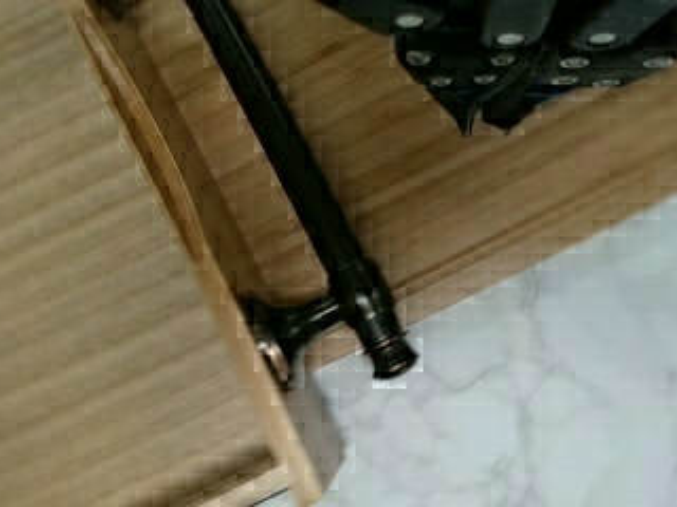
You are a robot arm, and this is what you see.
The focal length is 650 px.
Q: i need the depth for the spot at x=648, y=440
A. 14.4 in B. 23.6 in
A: A. 14.4 in
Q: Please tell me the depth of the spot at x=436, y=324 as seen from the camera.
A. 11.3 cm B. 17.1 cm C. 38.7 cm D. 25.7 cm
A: C. 38.7 cm
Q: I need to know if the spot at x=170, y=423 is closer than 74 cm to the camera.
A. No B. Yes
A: B. Yes
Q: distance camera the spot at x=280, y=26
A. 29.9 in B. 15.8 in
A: B. 15.8 in
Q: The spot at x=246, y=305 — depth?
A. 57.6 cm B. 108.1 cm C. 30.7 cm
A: C. 30.7 cm
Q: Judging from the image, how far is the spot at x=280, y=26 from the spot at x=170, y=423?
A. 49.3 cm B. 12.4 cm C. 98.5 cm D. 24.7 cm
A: D. 24.7 cm
